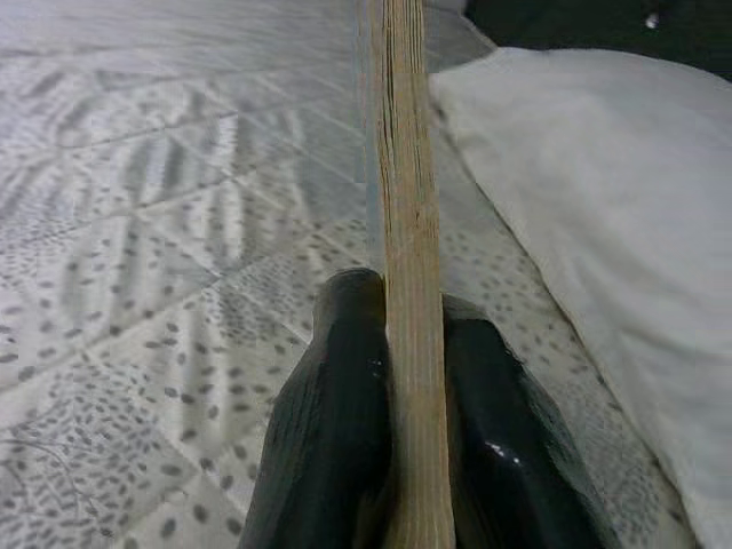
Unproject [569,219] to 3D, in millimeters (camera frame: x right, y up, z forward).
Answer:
(171, 48, 397)

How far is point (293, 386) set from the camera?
6.7cm

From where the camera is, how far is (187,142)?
0.452 metres

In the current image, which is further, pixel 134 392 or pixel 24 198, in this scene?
pixel 24 198

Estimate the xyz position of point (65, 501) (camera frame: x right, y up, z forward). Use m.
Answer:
(-0.134, -0.100, 0.207)

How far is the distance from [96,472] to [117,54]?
52.7 cm

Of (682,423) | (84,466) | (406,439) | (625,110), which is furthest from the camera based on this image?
(625,110)

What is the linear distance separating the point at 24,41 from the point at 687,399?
0.712 m

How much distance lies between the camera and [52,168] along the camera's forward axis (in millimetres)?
373

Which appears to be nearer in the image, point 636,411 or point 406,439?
point 406,439

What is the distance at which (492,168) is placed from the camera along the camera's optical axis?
1.698 feet

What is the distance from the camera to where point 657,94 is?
0.429 m

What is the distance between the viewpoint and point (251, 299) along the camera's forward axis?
322mm

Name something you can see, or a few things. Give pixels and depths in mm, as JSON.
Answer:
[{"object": "book", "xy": [403, 229], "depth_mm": 76}]

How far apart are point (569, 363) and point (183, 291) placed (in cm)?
29.1

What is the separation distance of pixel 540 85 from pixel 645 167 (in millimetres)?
183

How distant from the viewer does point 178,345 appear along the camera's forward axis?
0.280m

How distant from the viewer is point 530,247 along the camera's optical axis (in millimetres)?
449
